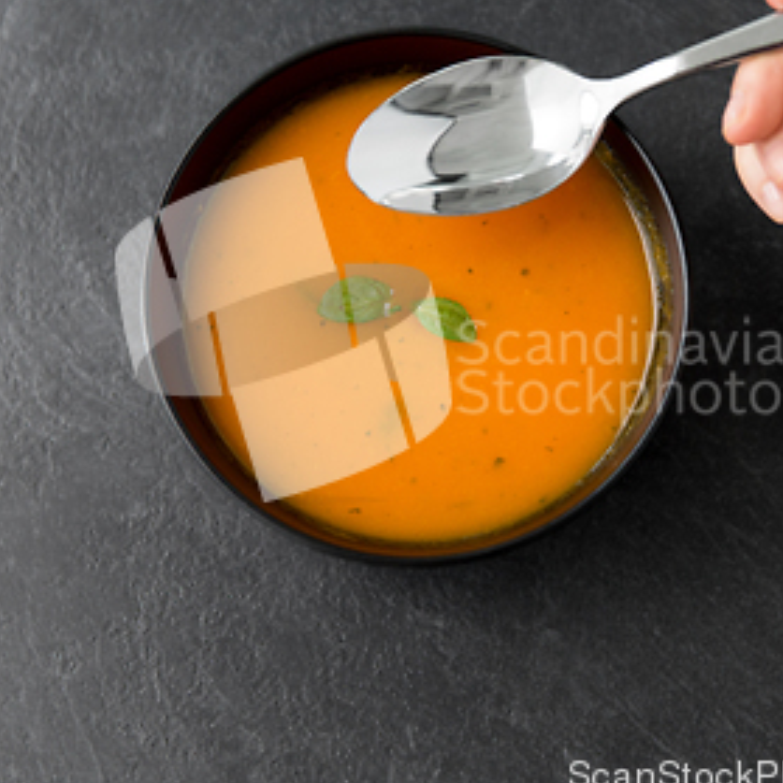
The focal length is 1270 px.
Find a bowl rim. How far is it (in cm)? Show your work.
Pixel: (674, 296)
Edges: (349, 37), (523, 543)
Apparent size = √((523 − 349)² + (543 − 37)²) = 535 px
Actual size ≈ 14.7 cm
Depth = focal length × actual size ÷ apparent size = 1270 × 14.7 ÷ 535 = 34.9 cm
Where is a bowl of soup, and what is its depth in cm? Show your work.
Pixel: (408, 324)
Edges: (155, 228), (655, 413)
Apparent size = √((655 − 155)² + (413 − 228)²) = 533 px
Actual size ≈ 14.9 cm
Depth = focal length × actual size ÷ apparent size = 1270 × 14.9 ÷ 533 = 35.5 cm
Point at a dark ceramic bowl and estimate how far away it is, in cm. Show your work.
Pixel: (366, 65)
Edges: (220, 116), (630, 458)
Apparent size = √((630 − 220)² + (458 − 116)²) = 534 px
Actual size ≈ 15.1 cm
Depth = focal length × actual size ÷ apparent size = 1270 × 15.1 ÷ 534 = 35.9 cm
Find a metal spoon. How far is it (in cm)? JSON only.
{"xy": [568, 113], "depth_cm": 34.8}
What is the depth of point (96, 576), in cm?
37.8
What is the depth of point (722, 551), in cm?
37.6
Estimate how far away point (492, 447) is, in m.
0.351
